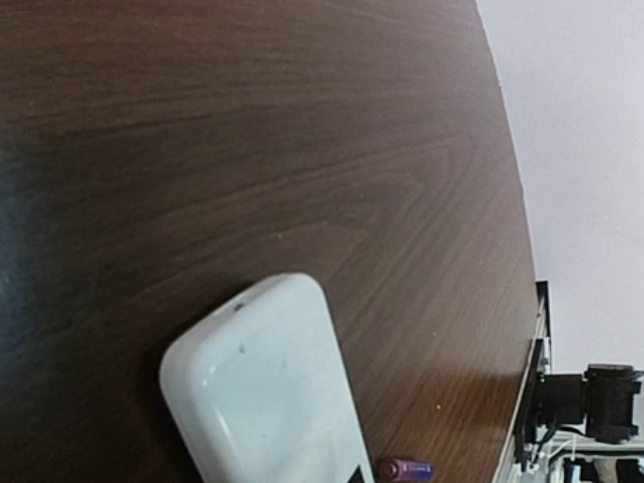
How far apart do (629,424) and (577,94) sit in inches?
16.63

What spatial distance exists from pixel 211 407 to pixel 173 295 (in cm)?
3.0

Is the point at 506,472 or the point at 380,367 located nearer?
the point at 380,367

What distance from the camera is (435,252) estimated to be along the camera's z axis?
0.265m

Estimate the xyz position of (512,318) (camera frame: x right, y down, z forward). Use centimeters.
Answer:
(19.4, 7.5, 45.0)

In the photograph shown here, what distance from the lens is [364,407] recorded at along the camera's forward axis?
18.0 centimetres

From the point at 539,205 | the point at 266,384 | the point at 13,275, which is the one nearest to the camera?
the point at 13,275

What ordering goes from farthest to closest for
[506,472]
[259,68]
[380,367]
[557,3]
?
[557,3]
[506,472]
[380,367]
[259,68]

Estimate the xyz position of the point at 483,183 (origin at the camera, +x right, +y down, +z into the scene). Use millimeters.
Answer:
(139, -51, 392)

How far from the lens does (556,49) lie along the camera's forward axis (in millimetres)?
557

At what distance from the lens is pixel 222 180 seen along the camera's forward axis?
127 mm

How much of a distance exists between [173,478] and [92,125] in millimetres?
84

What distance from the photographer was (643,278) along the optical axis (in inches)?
24.05

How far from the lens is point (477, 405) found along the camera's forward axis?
0.322 metres

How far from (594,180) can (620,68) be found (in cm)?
16.4

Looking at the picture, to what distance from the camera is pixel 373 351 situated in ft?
0.619

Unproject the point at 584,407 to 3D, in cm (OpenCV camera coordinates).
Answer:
(30.6, 18.4, 46.6)

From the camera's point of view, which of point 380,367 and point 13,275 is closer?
point 13,275

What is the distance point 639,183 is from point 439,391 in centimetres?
52.7

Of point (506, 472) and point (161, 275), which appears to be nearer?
point (161, 275)

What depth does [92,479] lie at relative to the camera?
8.1 cm

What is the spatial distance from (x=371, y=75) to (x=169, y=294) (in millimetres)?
160

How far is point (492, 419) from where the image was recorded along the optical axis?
0.363 m
